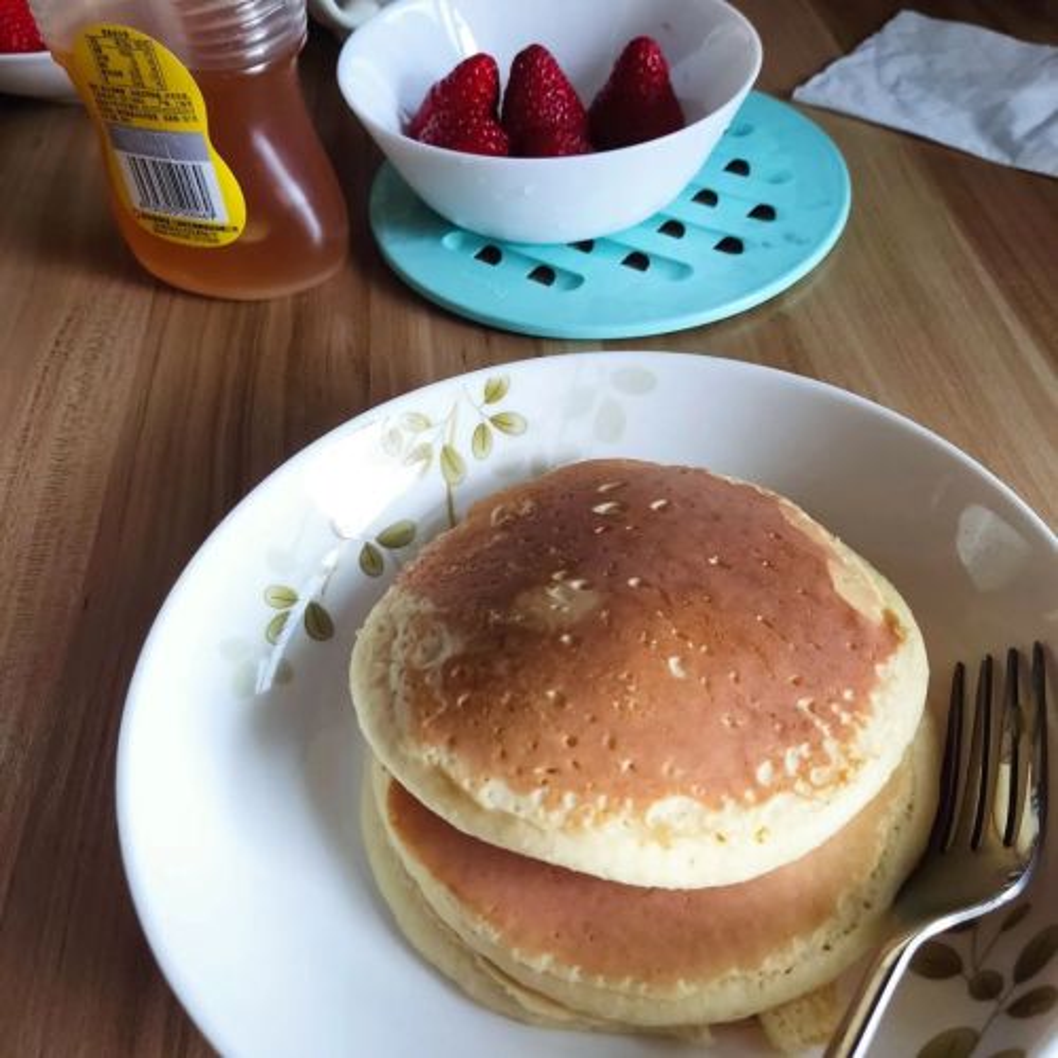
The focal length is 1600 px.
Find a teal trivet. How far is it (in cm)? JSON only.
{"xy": [650, 259], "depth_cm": 54.1}
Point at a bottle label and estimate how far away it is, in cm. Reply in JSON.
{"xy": [157, 138], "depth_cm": 49.4}
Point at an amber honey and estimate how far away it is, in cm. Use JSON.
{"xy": [267, 189], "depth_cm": 51.7}
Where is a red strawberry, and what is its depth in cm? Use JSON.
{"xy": [542, 106], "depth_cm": 52.9}
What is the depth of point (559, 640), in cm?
38.3
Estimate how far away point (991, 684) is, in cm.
40.7
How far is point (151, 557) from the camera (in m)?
0.468
